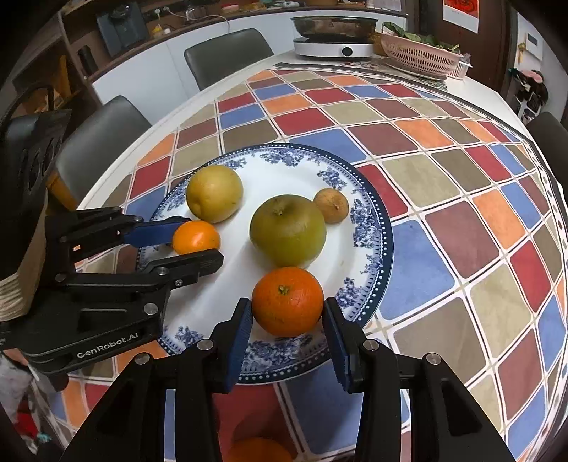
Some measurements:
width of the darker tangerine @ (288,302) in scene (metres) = 0.039
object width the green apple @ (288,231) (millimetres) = 47
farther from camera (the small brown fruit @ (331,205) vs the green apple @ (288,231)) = small brown fruit
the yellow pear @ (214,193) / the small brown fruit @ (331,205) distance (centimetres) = 8.7
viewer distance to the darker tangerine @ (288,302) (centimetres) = 11.0
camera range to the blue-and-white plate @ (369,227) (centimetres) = 15.3
